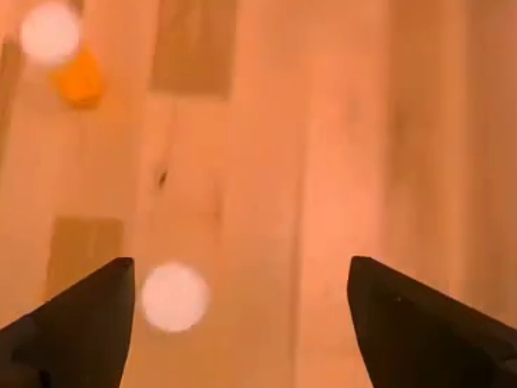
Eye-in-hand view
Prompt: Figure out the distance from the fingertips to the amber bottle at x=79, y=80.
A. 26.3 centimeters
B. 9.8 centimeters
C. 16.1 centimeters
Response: C

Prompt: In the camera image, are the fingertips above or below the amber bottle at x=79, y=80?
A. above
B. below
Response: B

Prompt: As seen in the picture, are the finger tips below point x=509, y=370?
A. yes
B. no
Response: B

